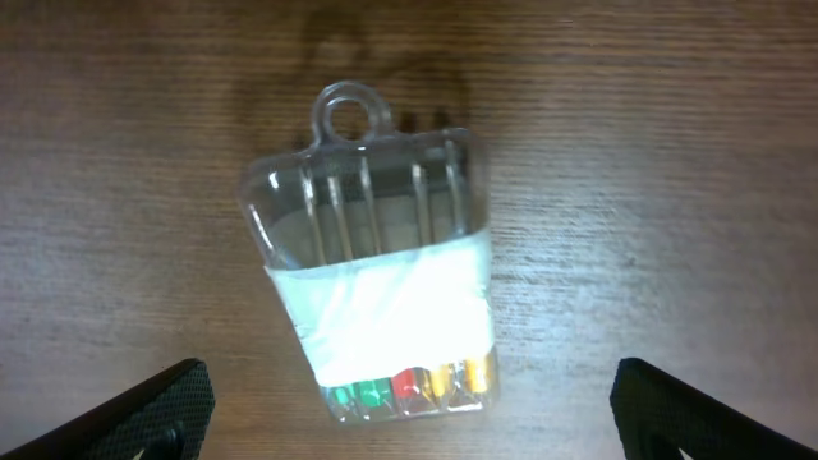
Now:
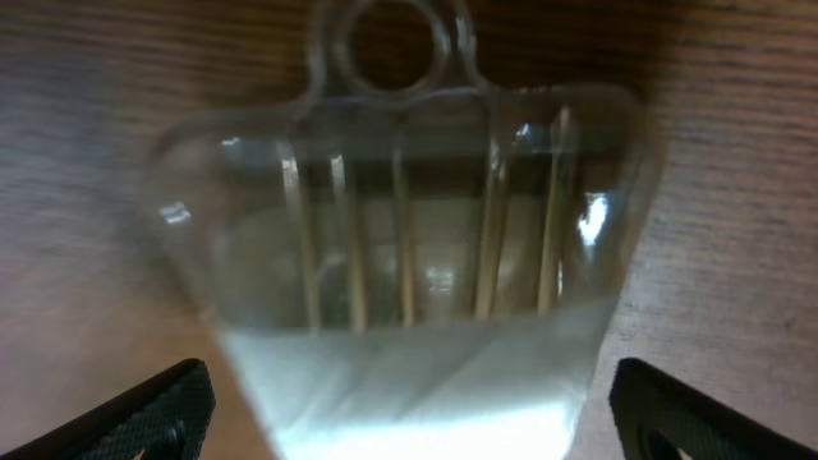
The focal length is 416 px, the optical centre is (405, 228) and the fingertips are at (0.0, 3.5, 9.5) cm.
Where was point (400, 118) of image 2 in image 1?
[361, 152]
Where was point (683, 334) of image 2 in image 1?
[569, 275]
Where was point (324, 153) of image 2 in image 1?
[323, 176]
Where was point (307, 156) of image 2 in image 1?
[313, 180]
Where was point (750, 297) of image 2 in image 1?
[602, 244]
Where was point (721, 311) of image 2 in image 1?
[586, 256]
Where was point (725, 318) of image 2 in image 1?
[592, 262]
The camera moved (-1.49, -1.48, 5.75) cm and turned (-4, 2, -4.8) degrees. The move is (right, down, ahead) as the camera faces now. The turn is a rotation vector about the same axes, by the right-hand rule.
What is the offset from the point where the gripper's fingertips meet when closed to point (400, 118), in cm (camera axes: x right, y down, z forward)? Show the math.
In image 1: (361, 152)
Lens distortion: small
Corrected for the turn = (361, 152) rotated by (4, -2, 4.8) degrees = (353, 117)
Shift in x = 353 − 400 = -47 px
Pixels from centre = 353 − 405 = -52 px
Depth = (focal length × move right − pixels from centre × move ahead) ÷ shift = (416 × (-1.49) − (-52) × 5.75) ÷ (-47) = (-619.84 − (-299)) ÷ (-47) = -320.84 ÷ (-47) = 6.8 cm
Right of the camera = (x − centre x) × depth ÷ focal length = (400 − 405) × 6.8 ÷ 416 = -0.1 cm
Down from the camera = (y − centre y) × depth ÷ focal length = (118 − 228) × 6.8 ÷ 416 = -1.8 cm
Offset = (right, down, depth) − fingertips = (-0.1, -1.8, 6.8) − (0.0, 3.5, 9.5) = (-0.1, -5.3, -2.7) cm
Between the fingers? no
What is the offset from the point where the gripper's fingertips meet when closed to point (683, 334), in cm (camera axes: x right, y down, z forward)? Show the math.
In image 1: (569, 275)
Lens distortion: small
Corrected for the turn = (569, 275) rotated by (4, -2, 4.8) degrees = (548, 258)
Shift in x = 548 − 683 = -135 px
Pixels from centre = 548 − 405 = 143 px
Depth = (focal length × move right − pixels from centre × move ahead) ÷ shift = (416 × (-1.49) − 143 × 5.75) ÷ (-135) = (-619.84 − 822.25) ÷ (-135) = -1442.09 ÷ (-135) = 10.7 cm
Right of the camera = (x − centre x) × depth ÷ focal length = (683 − 405) × 10.7 ÷ 416 = 7.2 cm
Down from the camera = (y − centre y) × depth ÷ focal length = (334 − 228) × 10.7 ÷ 416 = 2.7 cm
Offset = (right, down, depth) − fingertips = (7.2, 2.7, 10.7) − (0.0, 3.5, 9.5) = (7.2, -0.8, 1.2) cm
Between the fingers? no
